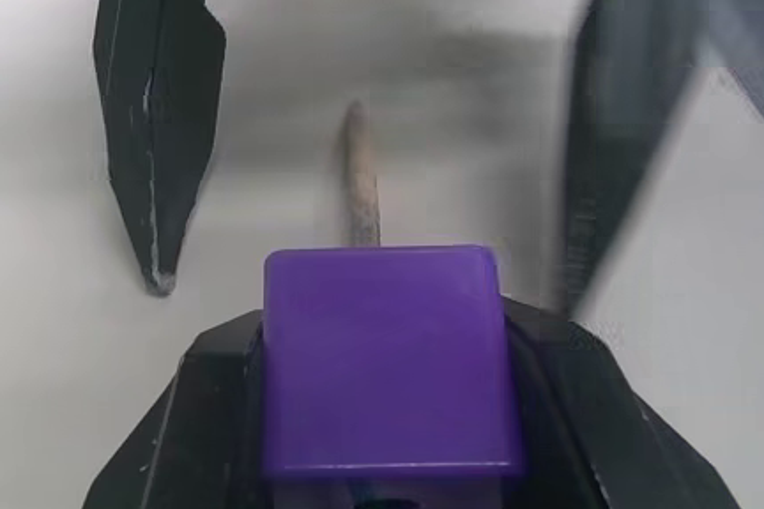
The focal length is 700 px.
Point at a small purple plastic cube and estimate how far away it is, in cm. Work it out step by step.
Location: (391, 372)
Endpoints: (266, 395), (513, 395)
Size in the image = 513 - 266 = 247 px
Actual size ≈ 2.7 cm
Depth = focal length × actual size / size in the image = 700 × 2.7 / 247 = 7.7 cm
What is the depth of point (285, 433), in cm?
7.5
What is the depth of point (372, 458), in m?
0.072
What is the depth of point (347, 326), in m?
0.082
